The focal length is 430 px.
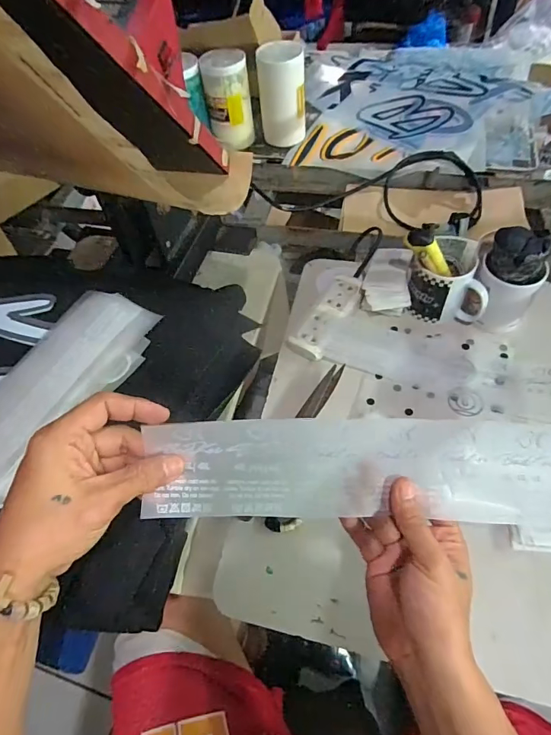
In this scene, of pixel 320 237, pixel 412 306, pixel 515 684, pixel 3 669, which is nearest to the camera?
pixel 3 669

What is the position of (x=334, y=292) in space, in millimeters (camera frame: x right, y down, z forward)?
(91, -116, 656)

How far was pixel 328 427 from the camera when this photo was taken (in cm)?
33.2

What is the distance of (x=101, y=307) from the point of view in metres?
0.48

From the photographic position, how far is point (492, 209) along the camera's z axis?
0.79m

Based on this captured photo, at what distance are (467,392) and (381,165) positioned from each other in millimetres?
512

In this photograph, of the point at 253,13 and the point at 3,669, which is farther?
the point at 253,13

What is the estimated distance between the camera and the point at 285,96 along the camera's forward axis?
2.789 ft

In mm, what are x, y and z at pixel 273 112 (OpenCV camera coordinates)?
(-4, -528, 879)

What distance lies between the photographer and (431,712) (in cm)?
28.8

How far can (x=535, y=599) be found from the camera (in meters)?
0.42

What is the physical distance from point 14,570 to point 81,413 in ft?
0.32

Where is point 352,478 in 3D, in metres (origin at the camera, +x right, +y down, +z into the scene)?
(0.062, 0.089, 0.341)

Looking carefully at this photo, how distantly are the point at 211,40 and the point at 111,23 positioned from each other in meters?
0.70

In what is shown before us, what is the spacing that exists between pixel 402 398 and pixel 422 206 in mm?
420

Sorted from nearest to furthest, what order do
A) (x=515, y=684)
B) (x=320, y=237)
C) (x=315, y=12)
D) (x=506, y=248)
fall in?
1. (x=515, y=684)
2. (x=506, y=248)
3. (x=320, y=237)
4. (x=315, y=12)

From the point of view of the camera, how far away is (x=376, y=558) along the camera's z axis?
1.164 feet

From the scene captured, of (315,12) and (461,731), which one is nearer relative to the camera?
(461,731)

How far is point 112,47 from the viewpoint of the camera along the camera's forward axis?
0.25 meters

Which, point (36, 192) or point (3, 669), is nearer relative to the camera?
point (3, 669)

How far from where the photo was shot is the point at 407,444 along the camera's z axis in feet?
1.10

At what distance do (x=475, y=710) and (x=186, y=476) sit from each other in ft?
0.81

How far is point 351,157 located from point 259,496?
77.9 cm
